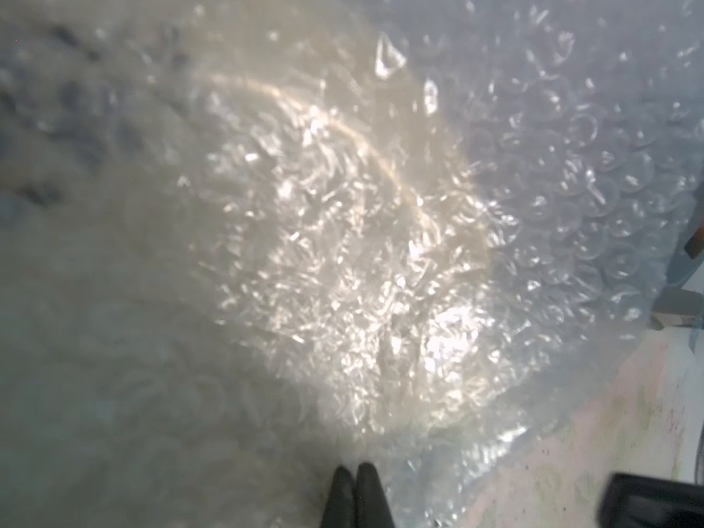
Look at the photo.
> How much distance separates the camera from the point at column 680, row 309 in millimeters? Reply in plain English.
In camera coordinates, the point at column 680, row 309 has a depth of 156 mm.
> i need the depth for the cream dinner plate at column 122, row 267
[millimeters] Reply in plain English.
From where the picture was taken, the cream dinner plate at column 122, row 267 is about 69 mm away.
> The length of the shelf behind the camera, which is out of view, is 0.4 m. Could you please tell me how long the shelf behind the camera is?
0.4 m
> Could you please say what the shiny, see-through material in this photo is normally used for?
It is normally used to cushion and protect fragile items during packing or shipping.
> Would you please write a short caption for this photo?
A close view of shiny bubble wrap over a round, cream-coloured item, with dark gripper tips at the bottom edge.
> From where this photo was taken, how far away is the spot at column 72, row 326 in millimeters? Reply in plain English.
The spot at column 72, row 326 lies at roughly 66 mm from the camera.
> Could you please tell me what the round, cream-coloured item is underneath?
Bubble wrap
> Compare the depth of the spot at column 93, row 362 and the spot at column 413, row 364; which is closer to the camera? Reply in plain English.
From the camera's viewpoint, the closer of the spot at column 93, row 362 and the spot at column 413, row 364 is the spot at column 93, row 362.
